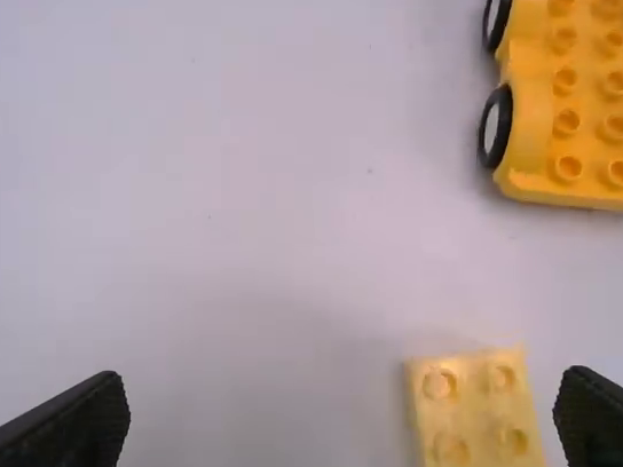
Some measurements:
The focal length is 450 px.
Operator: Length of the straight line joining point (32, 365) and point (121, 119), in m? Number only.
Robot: 0.090
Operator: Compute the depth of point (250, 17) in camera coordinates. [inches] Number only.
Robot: 7.0
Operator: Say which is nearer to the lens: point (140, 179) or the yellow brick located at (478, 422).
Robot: yellow brick located at (478, 422)
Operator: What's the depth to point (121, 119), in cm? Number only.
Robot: 17.1
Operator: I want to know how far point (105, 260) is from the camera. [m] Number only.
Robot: 0.158
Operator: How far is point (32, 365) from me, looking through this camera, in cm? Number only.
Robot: 15.1
